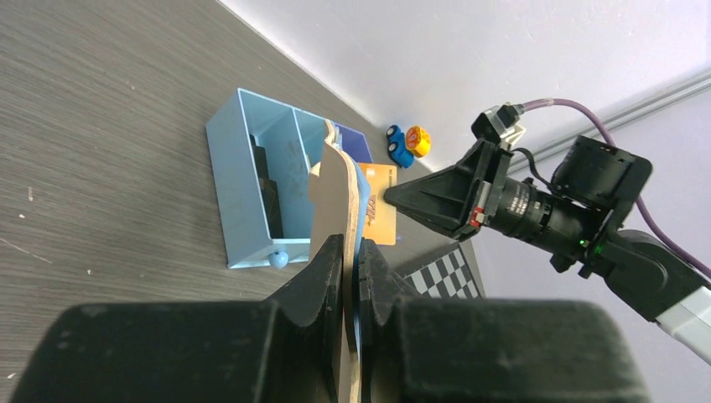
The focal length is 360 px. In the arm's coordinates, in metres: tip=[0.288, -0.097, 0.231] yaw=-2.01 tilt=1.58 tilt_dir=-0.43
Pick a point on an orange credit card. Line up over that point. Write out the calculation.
Orange credit card: at (381, 174)
Spot straight below the gripper: (121, 358)
Error right in the picture ≈ 0.128 m
Error up in the picture ≈ 0.186 m
Picture right, in the arm's axes = (cos(yaw), sin(yaw)) = (cos(-2.01), sin(-2.01)) = (-0.425, -0.905)
Picture up, in the arm's axes = (-sin(yaw), cos(yaw)) = (0.905, -0.425)
Move = error right * picture right + error up * picture up = 0.128 * (-0.425, -0.905) + 0.186 * (0.905, -0.425) = (0.114, -0.195) m
Goal = tip + move = (0.288, -0.097) + (0.114, -0.195) = (0.402, -0.292) m
Distance to move = sqrt(0.114^2 + (-0.195)^2) = 0.226 m
Lined up already (within 0.02 m)? 0.226 >= 0.02, so no
